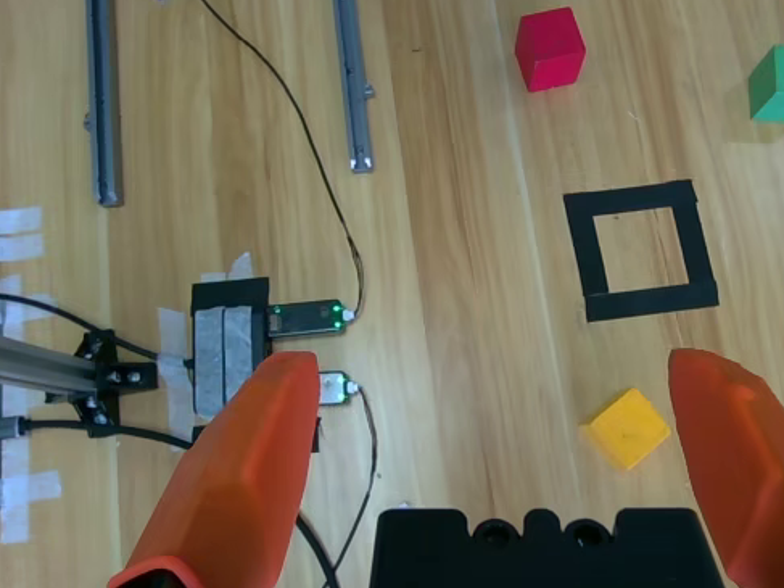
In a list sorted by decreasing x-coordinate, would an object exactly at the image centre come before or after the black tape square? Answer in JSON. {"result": "after"}
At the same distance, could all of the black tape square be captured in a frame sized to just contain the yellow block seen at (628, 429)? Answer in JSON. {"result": "no"}
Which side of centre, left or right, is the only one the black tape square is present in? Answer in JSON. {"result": "right"}
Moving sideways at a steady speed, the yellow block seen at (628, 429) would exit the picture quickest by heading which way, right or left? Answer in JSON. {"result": "right"}
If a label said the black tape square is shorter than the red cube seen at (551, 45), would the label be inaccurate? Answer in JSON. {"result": "yes"}
